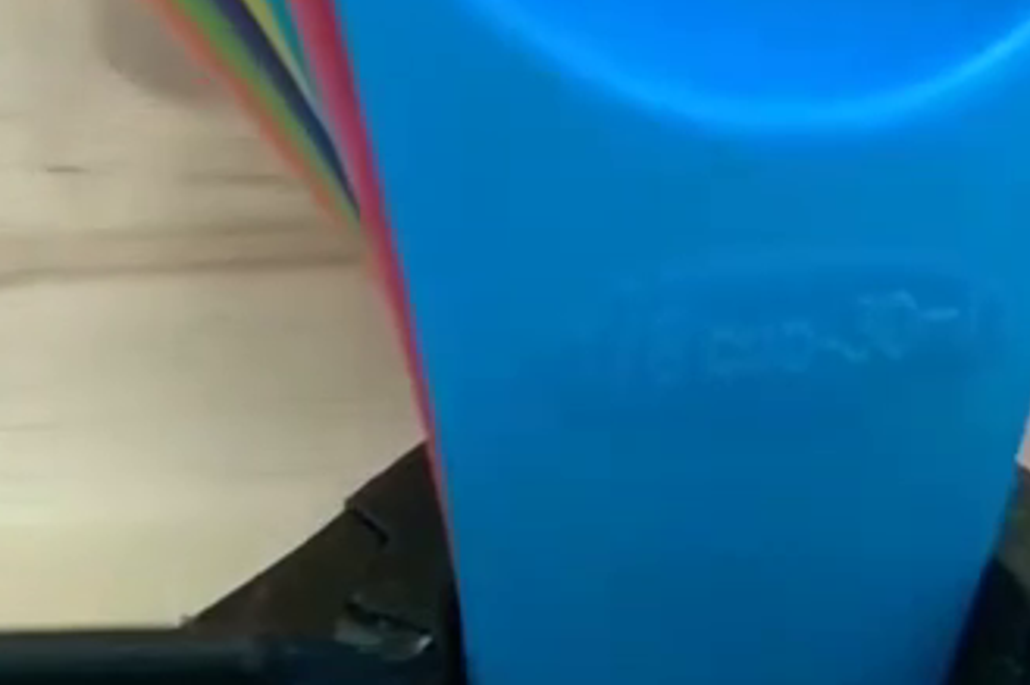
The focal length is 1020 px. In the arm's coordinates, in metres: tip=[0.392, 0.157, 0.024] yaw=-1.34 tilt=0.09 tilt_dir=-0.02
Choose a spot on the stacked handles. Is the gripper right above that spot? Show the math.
Stacked handles: pixel (734, 523)
Spot straight below the gripper: (676, 415)
Error right in the picture ≈ -0.002 m
Error up in the picture ≈ 0.014 m, after correcting for the viewing angle (in raw pixels, the point is below the landing spot)
Picture right, in the arm's axes = (cos(yaw), sin(yaw)) = (cos(-1.34), sin(-1.34)) = (0.229, -0.973)
Picture up, in the arm's axes = (-sin(yaw), cos(yaw)) = (0.973, 0.229)
Move = error right × picture right + error up × picture up = -0.002 × (0.229, -0.973) + 0.014 × (0.973, 0.229) = (0.013, 0.005) m
Goal = tip + move = (0.392, 0.157) + (0.013, 0.005) = (0.405, 0.162) m
Distance to move = √(0.013² + 0.005²) = 0.014 m
Lined up (within 0.02 m)? 0.014 < 0.02, so yes
